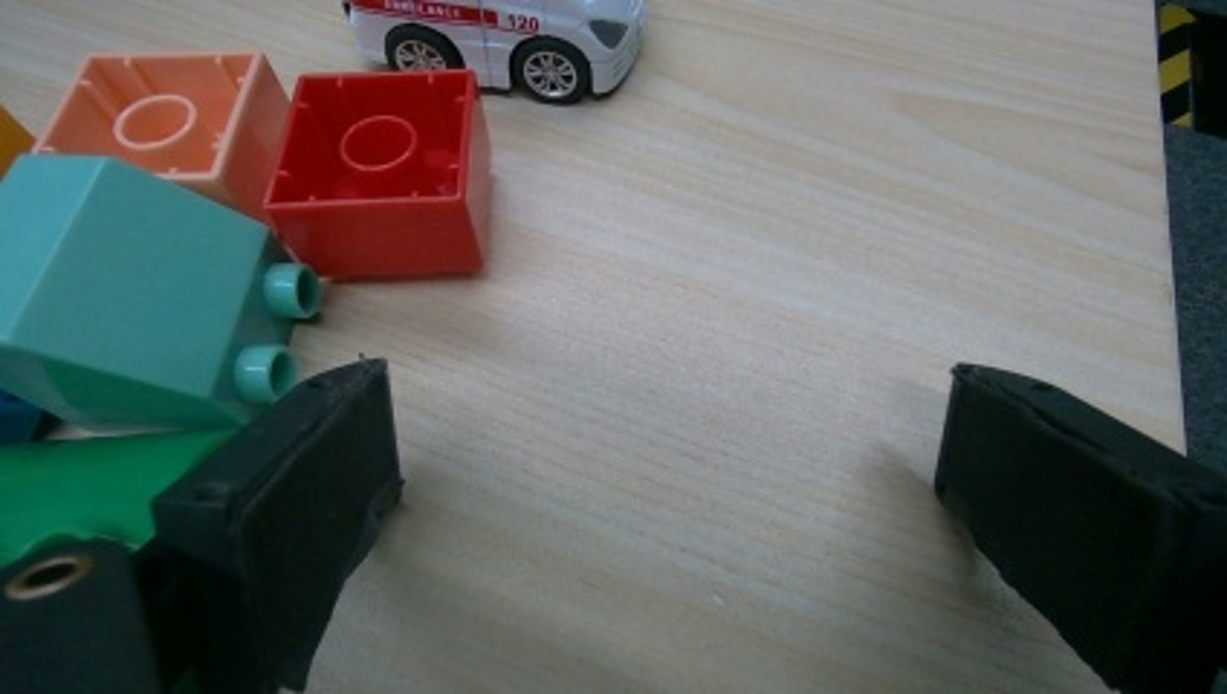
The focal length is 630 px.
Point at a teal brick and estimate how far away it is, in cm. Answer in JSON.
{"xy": [122, 290], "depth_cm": 8.7}
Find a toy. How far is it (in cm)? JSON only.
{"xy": [499, 36], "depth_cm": 13.0}
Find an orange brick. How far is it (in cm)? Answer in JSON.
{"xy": [160, 122], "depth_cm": 10.9}
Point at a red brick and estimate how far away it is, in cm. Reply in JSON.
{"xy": [380, 172], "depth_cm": 10.2}
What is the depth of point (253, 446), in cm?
6.3
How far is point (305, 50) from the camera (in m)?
0.151
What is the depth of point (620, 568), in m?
0.094
